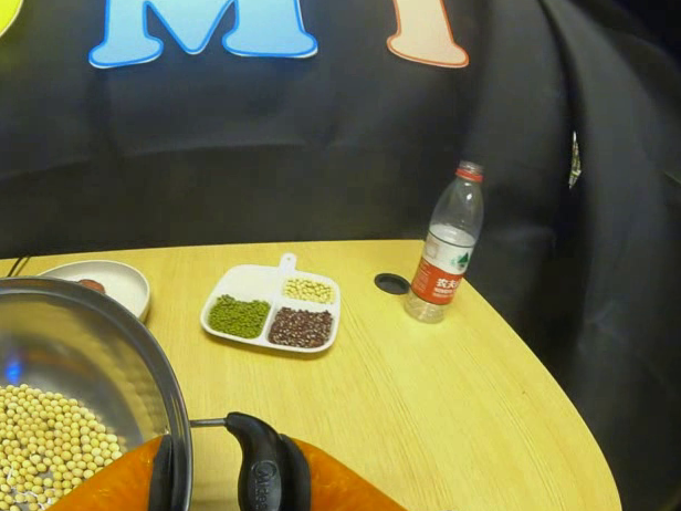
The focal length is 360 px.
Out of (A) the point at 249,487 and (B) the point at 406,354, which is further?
(B) the point at 406,354

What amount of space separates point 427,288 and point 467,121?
0.433 meters

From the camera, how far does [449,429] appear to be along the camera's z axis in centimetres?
30.5

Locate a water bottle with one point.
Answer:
(444, 247)

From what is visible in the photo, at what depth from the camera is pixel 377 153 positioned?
61.6cm

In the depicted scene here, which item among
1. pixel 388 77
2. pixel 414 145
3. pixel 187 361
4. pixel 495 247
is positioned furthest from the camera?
pixel 495 247

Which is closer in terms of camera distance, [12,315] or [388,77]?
[12,315]

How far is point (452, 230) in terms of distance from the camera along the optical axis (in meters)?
0.411

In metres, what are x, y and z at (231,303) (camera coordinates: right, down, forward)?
(-0.133, 0.067, 0.416)

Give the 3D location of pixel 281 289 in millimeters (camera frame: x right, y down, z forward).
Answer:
(-77, 50, 458)

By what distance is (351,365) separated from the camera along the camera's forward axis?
0.371 meters

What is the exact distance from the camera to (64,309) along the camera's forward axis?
0.156 meters

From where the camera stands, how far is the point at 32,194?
0.430 m

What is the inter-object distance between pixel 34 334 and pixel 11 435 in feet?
0.264

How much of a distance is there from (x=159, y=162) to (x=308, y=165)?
0.246 metres

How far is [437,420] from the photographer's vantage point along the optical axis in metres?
0.314

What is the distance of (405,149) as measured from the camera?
0.631 m

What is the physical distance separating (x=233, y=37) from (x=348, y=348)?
1.734 ft
